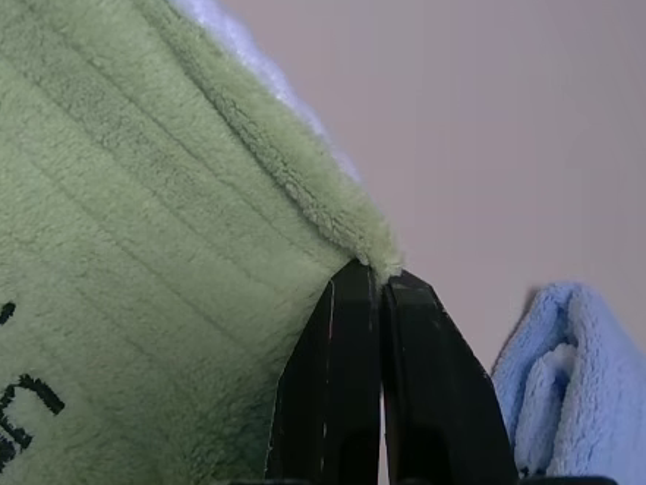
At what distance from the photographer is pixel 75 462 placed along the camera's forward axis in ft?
0.35

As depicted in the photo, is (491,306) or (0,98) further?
(491,306)

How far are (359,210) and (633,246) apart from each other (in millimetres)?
224

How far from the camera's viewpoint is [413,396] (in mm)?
84

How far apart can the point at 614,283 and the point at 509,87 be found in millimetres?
106

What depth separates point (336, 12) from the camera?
0.21 m

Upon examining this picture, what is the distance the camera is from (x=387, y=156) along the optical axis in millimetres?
205

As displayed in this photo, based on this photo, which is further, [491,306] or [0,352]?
[491,306]

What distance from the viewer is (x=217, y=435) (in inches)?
4.82

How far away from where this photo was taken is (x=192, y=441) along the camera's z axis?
11.9cm

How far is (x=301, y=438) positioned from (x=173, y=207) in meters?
0.06

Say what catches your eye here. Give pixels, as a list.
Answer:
- blue cloth (643, 444)

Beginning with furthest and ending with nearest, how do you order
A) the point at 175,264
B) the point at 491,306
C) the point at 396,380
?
the point at 491,306 → the point at 175,264 → the point at 396,380

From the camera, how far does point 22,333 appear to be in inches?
4.21

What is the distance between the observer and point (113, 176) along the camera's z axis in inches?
4.76

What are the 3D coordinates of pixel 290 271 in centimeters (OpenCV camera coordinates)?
(-0.7, 0.7, 13.3)

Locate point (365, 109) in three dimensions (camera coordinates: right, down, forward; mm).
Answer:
(15, -47, 205)

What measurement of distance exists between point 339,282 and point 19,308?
2.46 inches
